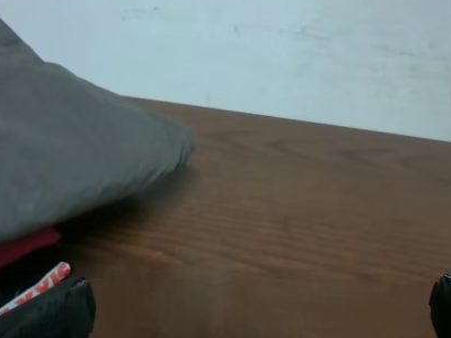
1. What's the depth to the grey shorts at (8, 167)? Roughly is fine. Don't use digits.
two hundred five millimetres
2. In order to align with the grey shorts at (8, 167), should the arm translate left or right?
left
